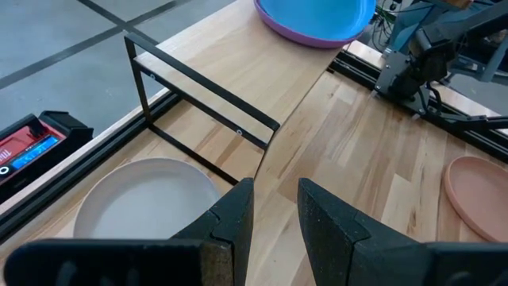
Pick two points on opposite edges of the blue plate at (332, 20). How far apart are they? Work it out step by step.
Physical size ≈ 14.9 cm
Edge pixels: (275, 20), (369, 20)
Size in the image = 369 - 275 = 94 px
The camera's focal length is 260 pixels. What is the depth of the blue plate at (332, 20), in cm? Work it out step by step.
Distance from the camera = focal length * physical size / size in the image = 260 * 14.9 / 94 = 41.2 cm
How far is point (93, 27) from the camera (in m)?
1.870
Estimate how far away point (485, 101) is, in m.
1.891
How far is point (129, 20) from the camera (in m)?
2.007
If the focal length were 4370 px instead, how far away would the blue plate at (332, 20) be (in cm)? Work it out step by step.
Distance from the camera = focal length * physical size / size in the image = 4370 * 14.9 / 94 = 692.7 cm
